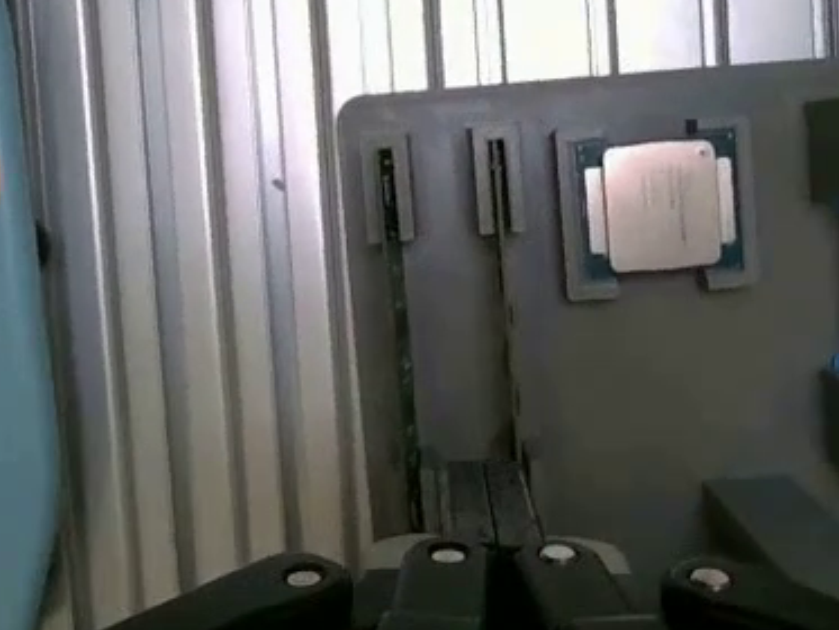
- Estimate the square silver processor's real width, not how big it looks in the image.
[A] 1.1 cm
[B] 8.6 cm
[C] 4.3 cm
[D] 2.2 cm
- [C] 4.3 cm
